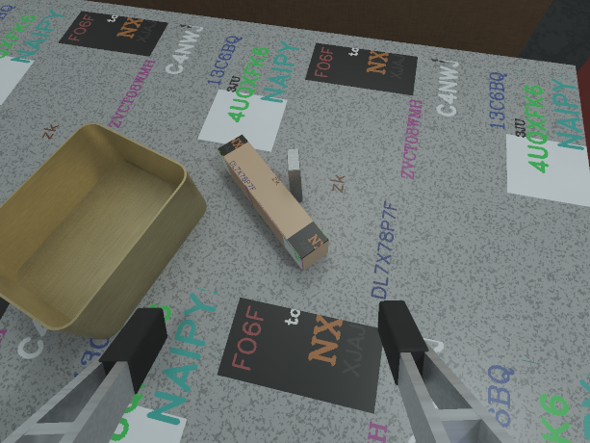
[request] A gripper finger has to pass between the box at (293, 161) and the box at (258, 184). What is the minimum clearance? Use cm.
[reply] about 0.4 cm
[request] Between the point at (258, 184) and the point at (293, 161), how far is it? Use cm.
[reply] about 5.1 cm
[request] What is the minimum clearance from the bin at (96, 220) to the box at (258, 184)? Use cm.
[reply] about 4.3 cm
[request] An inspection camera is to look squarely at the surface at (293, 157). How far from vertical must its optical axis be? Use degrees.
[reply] about 1 degree
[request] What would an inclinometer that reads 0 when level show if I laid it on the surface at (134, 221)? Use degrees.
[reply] about 0 degrees
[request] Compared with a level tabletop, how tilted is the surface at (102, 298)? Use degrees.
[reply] about 90 degrees
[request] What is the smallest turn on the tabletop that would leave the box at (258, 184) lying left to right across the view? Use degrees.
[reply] about 54 degrees
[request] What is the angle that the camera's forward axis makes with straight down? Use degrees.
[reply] about 24 degrees
